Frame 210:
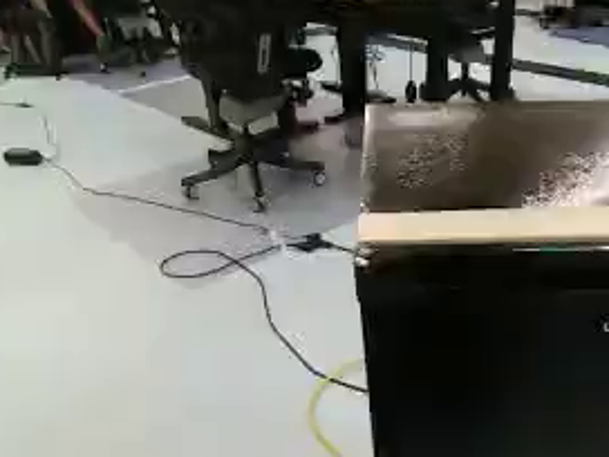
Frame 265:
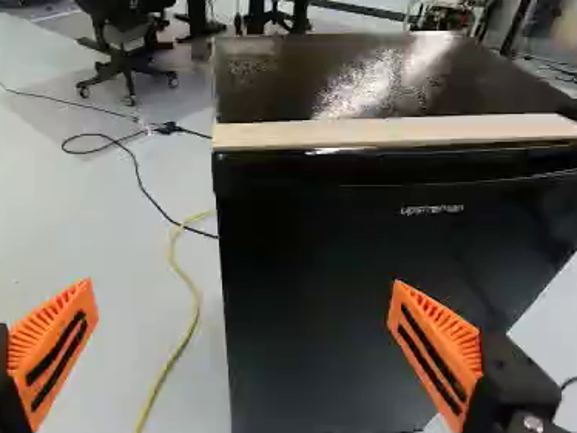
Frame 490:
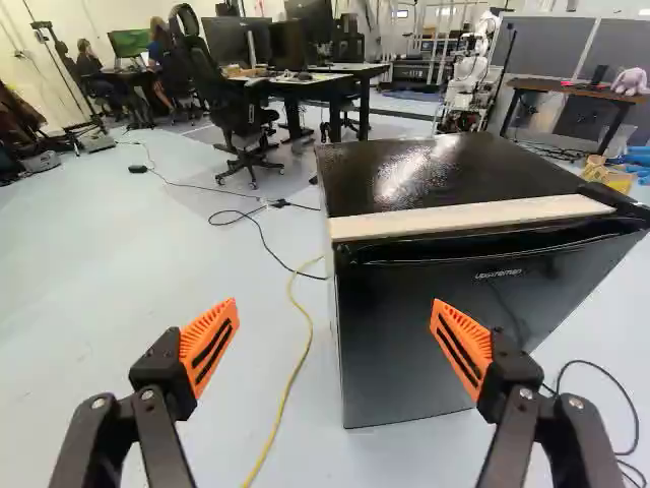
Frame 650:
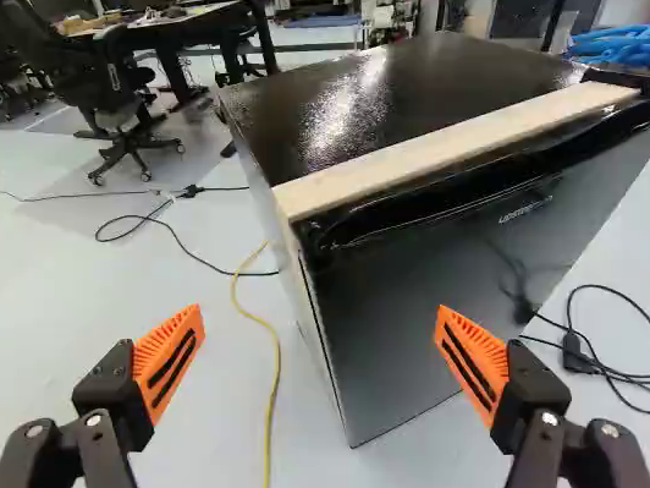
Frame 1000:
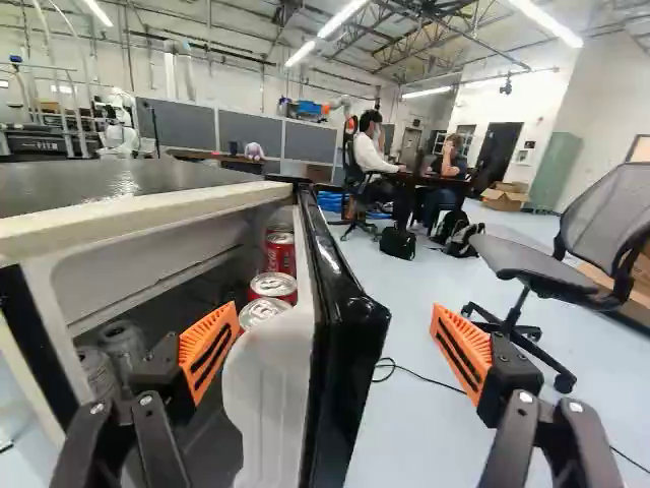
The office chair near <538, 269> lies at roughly 0.99m from the camera.
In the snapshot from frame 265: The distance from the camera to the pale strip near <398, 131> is 0.41m.
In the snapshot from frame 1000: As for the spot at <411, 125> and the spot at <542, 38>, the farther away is the spot at <411, 125>.
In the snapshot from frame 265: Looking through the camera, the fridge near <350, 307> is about 0.52m away.
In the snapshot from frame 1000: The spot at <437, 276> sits 2.12m from the camera.
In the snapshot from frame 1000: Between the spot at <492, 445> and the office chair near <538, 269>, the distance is 1.20m.
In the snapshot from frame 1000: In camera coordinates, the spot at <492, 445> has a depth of 0.09m.
